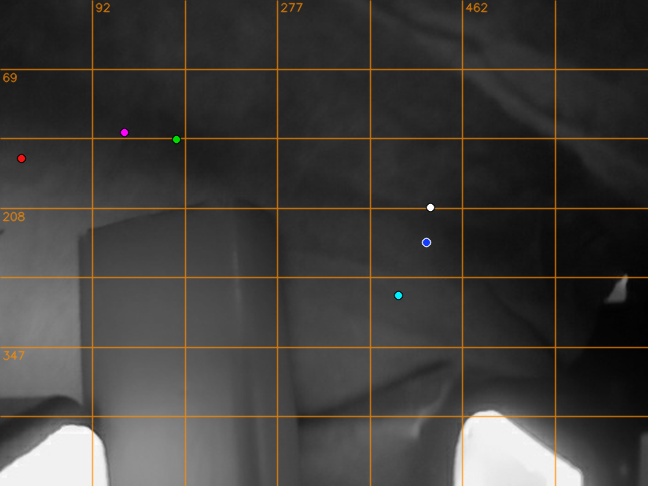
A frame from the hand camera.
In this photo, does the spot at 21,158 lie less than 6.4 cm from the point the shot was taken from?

No

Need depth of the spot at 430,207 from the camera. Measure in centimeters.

Roughly 9.3 cm

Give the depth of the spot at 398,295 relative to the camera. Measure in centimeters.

Roughly 9.3 cm

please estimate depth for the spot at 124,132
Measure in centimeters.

Roughly 9.0 cm

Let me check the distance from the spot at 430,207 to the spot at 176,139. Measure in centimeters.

Roughly 5.3 cm

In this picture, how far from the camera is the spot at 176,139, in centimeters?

Roughly 9.2 cm

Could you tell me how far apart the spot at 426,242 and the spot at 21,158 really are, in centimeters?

Roughly 8.6 cm

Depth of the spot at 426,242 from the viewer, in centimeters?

Roughly 9.4 cm

